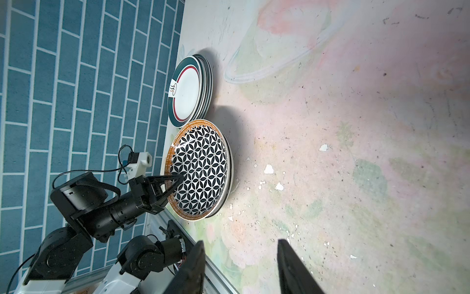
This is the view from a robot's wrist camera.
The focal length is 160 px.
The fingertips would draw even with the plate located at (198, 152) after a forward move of 30 centimetres.
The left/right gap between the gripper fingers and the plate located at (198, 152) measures 10 centimetres left.
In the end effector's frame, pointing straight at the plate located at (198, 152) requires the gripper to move down.
